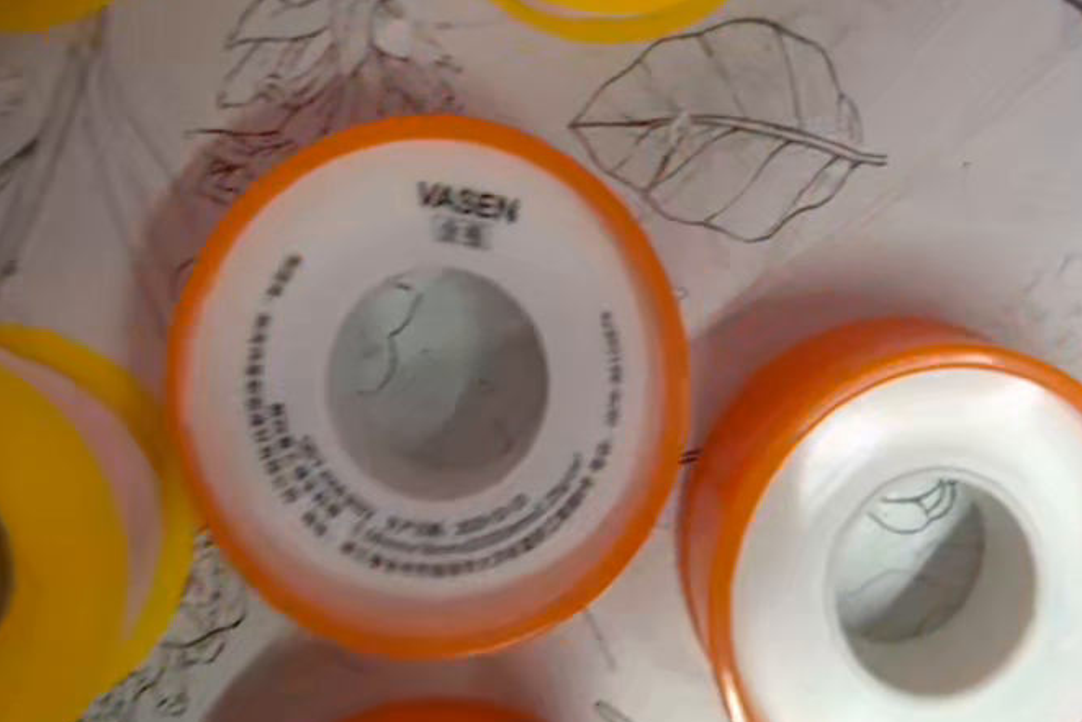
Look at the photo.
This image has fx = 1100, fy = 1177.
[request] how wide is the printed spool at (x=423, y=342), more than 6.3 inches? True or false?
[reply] false
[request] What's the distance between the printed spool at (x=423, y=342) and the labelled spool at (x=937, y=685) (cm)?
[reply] 9.3 centimetres
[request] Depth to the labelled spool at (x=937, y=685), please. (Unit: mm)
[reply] 167 millimetres
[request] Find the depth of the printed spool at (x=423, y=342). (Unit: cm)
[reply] 17.4 centimetres
